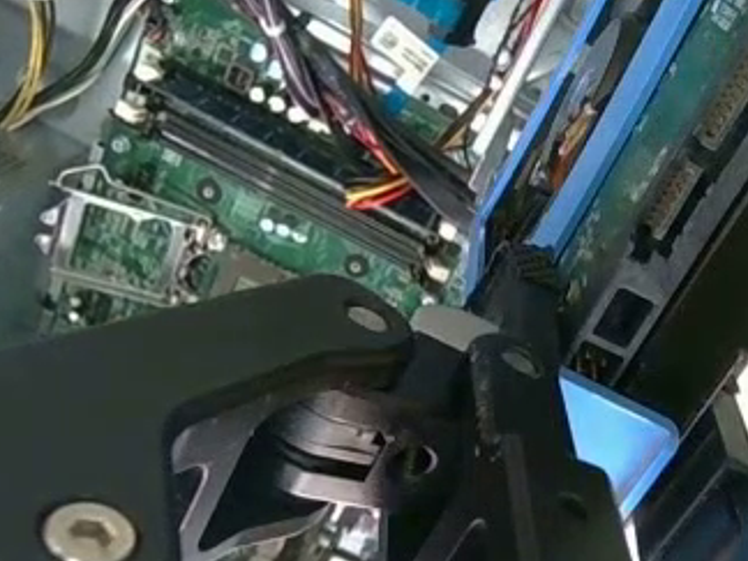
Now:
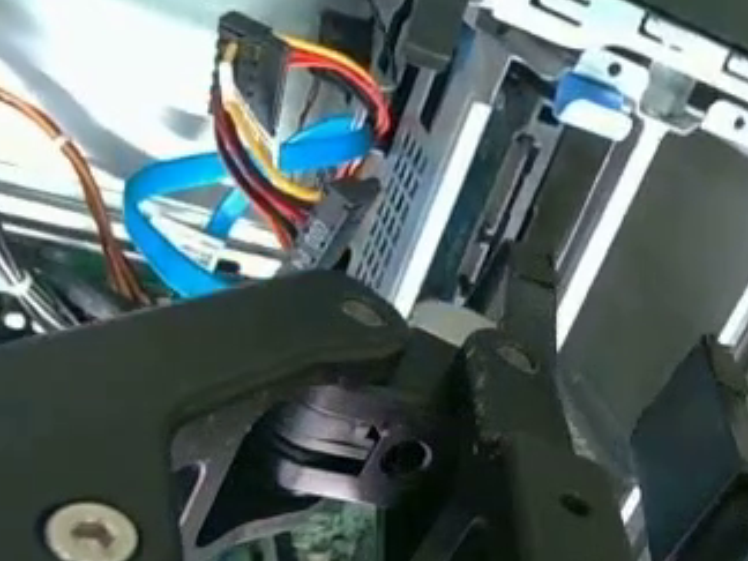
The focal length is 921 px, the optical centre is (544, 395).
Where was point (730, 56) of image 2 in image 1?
out of view
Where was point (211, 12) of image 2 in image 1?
out of view
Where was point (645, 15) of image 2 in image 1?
out of view
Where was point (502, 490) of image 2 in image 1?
on the gripper
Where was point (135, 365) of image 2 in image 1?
on the gripper
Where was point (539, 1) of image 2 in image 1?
out of view
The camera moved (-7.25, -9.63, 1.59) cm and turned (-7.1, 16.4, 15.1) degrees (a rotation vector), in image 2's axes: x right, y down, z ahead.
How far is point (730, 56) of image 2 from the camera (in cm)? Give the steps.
Same point in image 1: out of view, so can't triangulate
Depth by eye ≈ 19.2 cm
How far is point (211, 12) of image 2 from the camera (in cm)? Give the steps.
Same point in image 1: out of view, so can't triangulate
Depth by eye ≈ 30.4 cm
